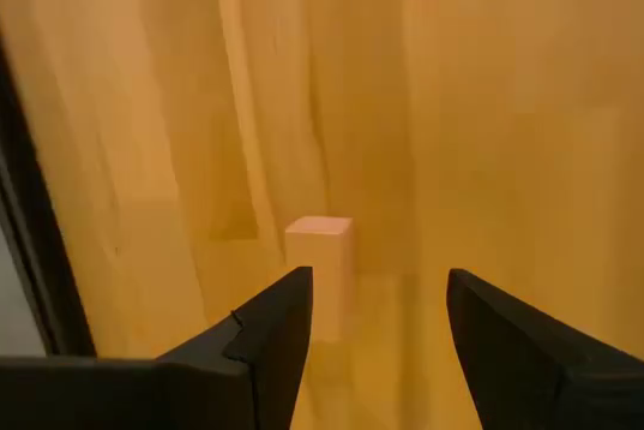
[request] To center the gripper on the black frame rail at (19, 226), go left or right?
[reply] Left.
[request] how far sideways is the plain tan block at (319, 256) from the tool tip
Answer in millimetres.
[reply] Left 24 mm.
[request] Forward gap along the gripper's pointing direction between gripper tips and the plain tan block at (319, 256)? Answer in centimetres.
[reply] 7.5 cm.
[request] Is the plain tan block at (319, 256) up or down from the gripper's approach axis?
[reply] Down.
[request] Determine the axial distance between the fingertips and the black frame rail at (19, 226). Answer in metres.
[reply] 0.137 m.
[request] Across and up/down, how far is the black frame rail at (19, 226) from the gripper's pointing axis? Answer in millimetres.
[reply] Left 225 mm, down 36 mm.
